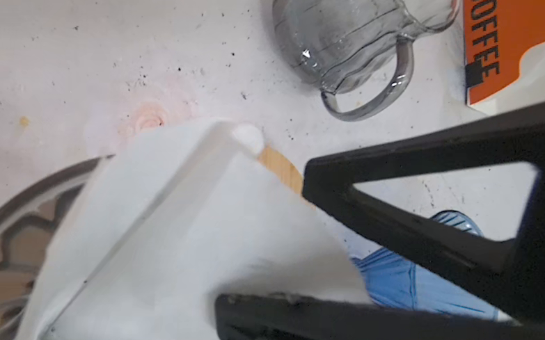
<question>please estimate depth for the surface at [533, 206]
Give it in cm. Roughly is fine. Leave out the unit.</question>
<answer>16</answer>
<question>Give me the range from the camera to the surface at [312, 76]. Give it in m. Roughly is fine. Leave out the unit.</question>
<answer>0.39</answer>
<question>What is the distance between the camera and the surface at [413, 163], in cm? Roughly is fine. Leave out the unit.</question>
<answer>16</answer>
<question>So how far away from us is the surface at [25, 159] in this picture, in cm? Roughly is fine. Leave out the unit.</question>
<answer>25</answer>
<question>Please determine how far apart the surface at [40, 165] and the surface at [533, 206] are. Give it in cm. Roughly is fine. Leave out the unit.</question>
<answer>22</answer>
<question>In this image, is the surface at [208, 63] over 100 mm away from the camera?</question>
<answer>Yes.</answer>
